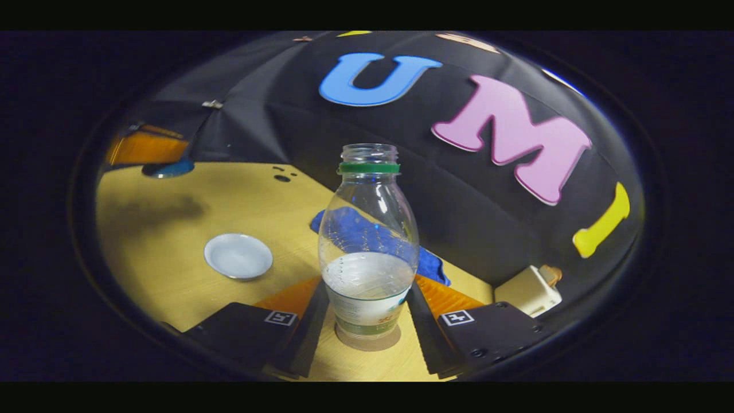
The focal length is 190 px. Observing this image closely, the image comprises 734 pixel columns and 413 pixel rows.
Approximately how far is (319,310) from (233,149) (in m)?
0.589

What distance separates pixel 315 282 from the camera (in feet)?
0.415

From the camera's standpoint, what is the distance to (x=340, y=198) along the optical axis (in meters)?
0.097

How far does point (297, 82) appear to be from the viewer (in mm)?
333

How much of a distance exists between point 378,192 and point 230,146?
0.585 m

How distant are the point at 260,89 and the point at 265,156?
243mm

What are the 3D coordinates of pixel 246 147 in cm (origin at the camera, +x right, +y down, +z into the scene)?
(-37.0, -22.2, 43.0)

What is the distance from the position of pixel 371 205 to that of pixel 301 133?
0.459 meters

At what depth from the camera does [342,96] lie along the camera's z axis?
37.0 cm

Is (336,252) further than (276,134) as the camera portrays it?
No

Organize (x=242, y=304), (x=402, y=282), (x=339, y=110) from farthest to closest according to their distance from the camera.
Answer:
(x=339, y=110) > (x=402, y=282) > (x=242, y=304)

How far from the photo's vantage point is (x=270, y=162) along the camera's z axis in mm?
481

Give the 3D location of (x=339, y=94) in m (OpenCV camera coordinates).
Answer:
(-0.072, -0.335, 0.368)

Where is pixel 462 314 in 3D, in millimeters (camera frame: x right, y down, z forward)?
(47, 58, 68)

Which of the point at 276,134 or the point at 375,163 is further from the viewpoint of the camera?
the point at 276,134

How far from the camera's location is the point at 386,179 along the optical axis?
0.314 feet

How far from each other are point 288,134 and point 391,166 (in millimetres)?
468

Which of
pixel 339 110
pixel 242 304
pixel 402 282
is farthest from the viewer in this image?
pixel 339 110

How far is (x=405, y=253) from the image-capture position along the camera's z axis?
99mm

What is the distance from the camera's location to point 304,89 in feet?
1.152

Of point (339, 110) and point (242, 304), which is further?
point (339, 110)

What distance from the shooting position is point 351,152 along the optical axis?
9.4cm

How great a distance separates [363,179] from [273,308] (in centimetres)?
9.8
